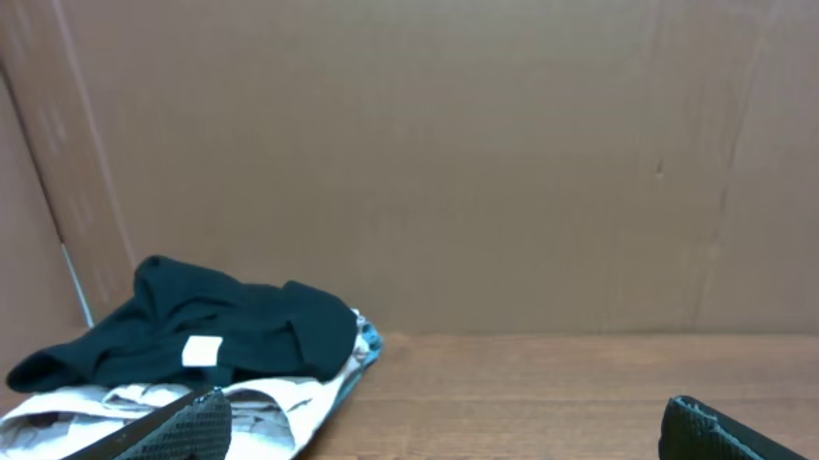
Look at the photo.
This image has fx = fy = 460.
gripper advance needed to reach the black fabric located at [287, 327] (centimetres): 29.9
the black fabric side relative to gripper (left/right): left
